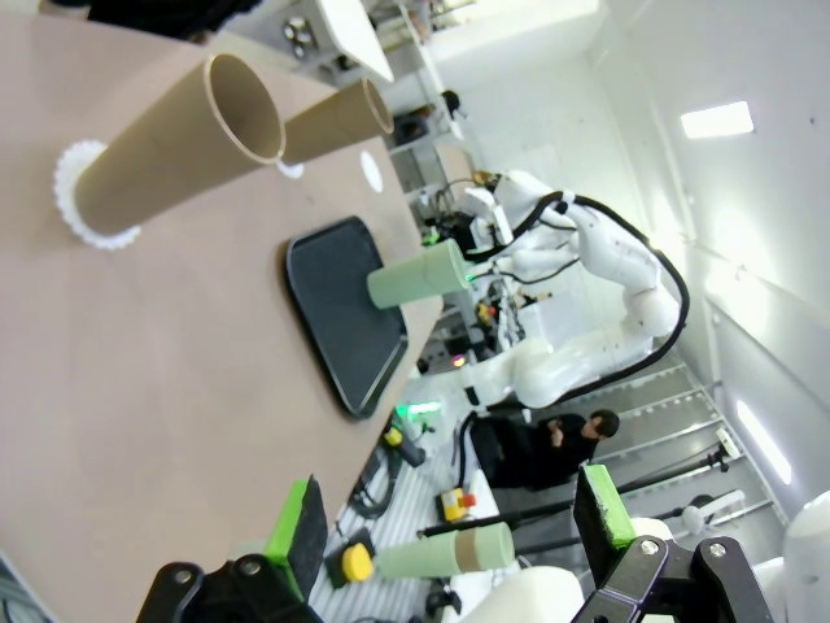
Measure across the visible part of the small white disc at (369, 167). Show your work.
Physical span ≈ 9.9 cm
Edges: (362, 152), (381, 191)
Apparent span = √((381 − 362)² + (191 − 152)²) = 43 px
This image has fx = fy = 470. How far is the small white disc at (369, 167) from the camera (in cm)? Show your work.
Distance = focal length × physical span ÷ apparent span = 470 × 9.9 ÷ 43 = 108.2 cm
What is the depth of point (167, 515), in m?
0.305
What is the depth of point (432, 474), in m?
1.240
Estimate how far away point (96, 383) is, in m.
0.283
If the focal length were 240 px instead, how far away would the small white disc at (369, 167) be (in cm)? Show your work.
Distance = focal length × physical span ÷ apparent span = 240 × 9.9 ÷ 43 = 55.3 cm
